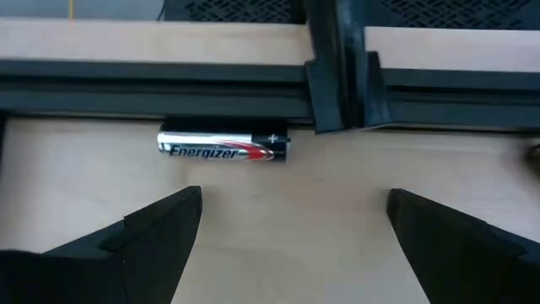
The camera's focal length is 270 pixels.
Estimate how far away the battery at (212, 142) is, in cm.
10.5
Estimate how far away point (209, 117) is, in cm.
10.3
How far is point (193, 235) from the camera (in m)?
0.099
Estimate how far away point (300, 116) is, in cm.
9.8
